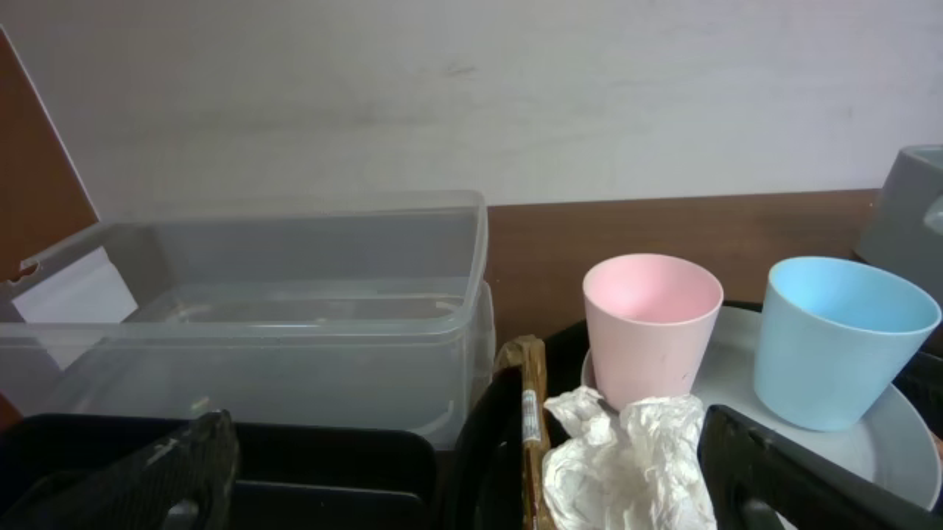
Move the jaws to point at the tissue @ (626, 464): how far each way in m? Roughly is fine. 0.07 to the right, 0.11 down
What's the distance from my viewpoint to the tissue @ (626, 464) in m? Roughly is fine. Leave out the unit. 0.22
